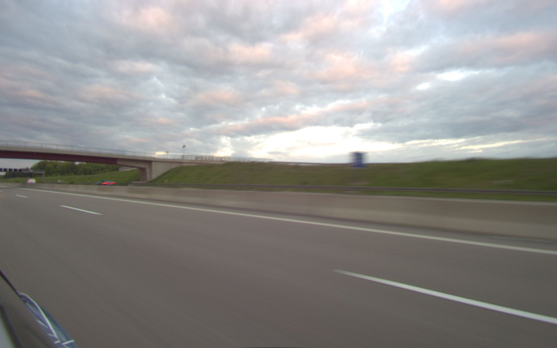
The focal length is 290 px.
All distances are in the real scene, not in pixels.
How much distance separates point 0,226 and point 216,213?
6909 millimetres

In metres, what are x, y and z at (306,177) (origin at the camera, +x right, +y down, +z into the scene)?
(4.49, 0.56, 40.30)

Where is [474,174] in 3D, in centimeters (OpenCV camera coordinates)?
(1891, 15, 2729)

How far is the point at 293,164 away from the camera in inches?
2143

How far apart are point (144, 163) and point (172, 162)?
6.42 metres

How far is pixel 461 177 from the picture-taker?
1092 inches

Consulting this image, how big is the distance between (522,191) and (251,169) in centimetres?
3739

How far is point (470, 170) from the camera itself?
1098 inches

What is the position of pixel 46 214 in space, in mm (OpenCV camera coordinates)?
(-9933, 1747, 12653)

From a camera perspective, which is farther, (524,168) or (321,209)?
(524,168)

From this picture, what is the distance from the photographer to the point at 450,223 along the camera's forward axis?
774 centimetres

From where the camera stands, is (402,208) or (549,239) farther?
(402,208)

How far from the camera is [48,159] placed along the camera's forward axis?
56.3 metres

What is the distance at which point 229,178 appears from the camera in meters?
51.6

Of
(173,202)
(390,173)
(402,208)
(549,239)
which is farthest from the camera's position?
(390,173)

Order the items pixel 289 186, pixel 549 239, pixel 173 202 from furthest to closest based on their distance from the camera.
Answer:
1. pixel 289 186
2. pixel 173 202
3. pixel 549 239

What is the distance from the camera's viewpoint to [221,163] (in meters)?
61.7

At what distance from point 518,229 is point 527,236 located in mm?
218

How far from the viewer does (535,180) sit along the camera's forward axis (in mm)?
23773

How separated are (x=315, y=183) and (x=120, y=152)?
48.7 metres

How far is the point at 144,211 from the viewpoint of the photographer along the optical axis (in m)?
13.3

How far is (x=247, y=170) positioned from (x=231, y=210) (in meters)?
38.3

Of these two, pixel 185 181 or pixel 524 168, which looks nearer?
pixel 524 168
